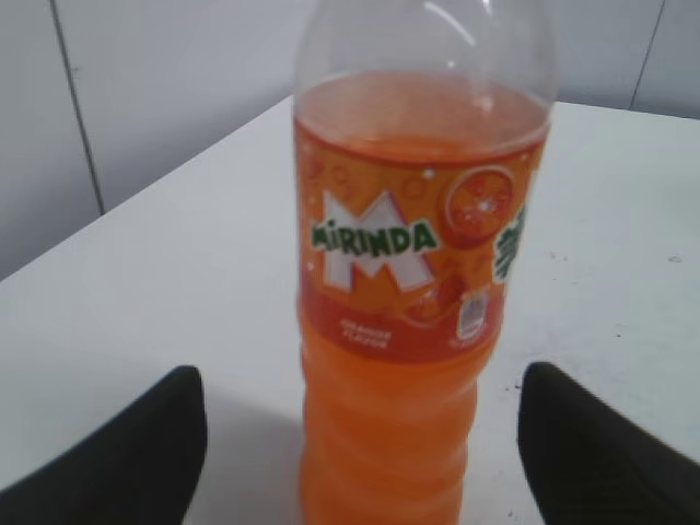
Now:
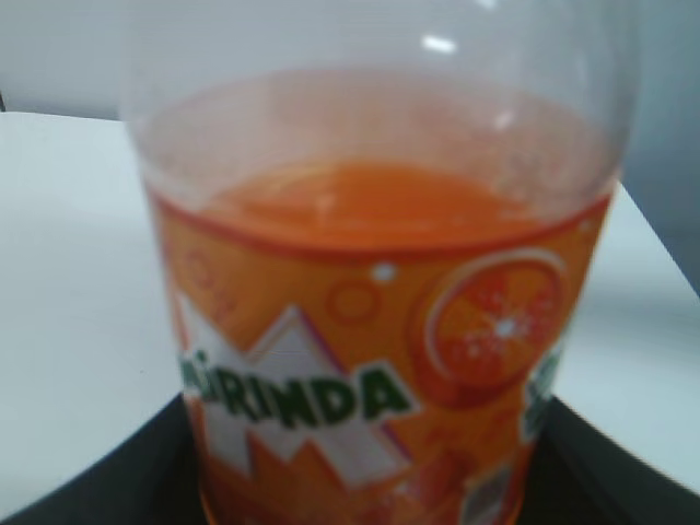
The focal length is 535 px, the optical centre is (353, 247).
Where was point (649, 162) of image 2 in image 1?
out of view
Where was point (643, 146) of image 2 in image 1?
out of view
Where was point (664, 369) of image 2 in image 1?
out of view
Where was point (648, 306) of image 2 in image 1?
out of view
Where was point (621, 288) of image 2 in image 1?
out of view
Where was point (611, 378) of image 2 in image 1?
out of view
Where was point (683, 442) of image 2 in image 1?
out of view
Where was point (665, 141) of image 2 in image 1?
out of view
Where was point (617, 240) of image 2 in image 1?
out of view
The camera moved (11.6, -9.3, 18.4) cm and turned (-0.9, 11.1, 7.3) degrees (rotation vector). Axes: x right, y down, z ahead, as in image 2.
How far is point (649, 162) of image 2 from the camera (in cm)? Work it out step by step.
Same point in image 1: out of view, so can't triangulate
Depth ≈ 40.5 cm
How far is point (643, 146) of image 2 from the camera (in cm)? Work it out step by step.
Same point in image 1: out of view, so can't triangulate
Depth ≈ 39.8 cm
